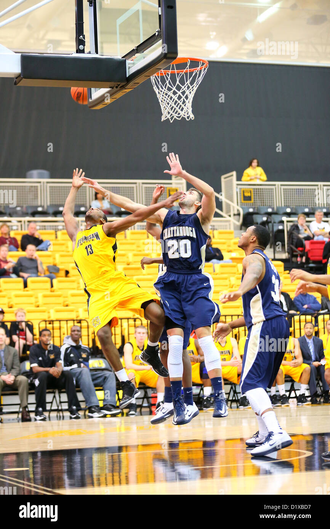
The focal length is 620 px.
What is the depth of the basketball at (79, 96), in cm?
681.2
